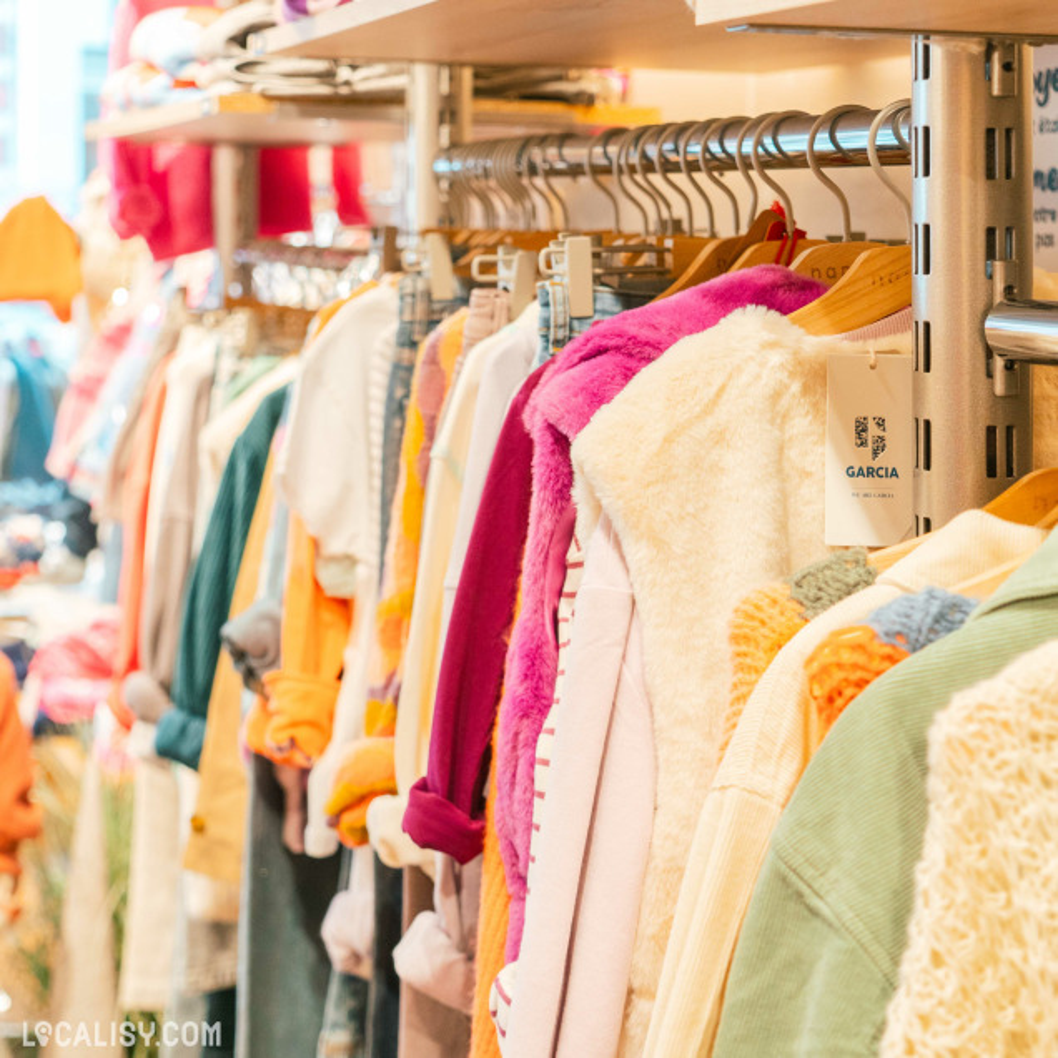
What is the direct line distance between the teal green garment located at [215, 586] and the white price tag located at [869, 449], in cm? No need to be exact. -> Around 94 cm
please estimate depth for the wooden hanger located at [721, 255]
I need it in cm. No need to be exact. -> Around 155 cm
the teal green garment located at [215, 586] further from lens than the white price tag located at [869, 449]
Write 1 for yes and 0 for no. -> 1
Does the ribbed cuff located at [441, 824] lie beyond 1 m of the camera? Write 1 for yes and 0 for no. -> 1
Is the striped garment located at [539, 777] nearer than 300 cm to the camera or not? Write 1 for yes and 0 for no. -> 1
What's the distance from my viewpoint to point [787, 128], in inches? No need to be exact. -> Around 60 in
